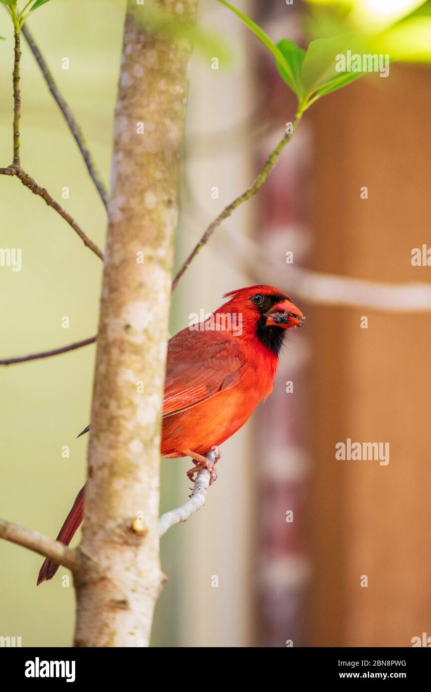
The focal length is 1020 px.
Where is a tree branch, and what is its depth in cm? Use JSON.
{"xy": [67, 117], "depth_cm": 51.3}
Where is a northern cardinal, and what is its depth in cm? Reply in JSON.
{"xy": [214, 381], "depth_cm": 62.9}
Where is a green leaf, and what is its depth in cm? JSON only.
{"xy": [328, 60], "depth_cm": 50.0}
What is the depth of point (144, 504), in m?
0.453
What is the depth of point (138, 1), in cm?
46.4
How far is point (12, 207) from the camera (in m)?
0.804
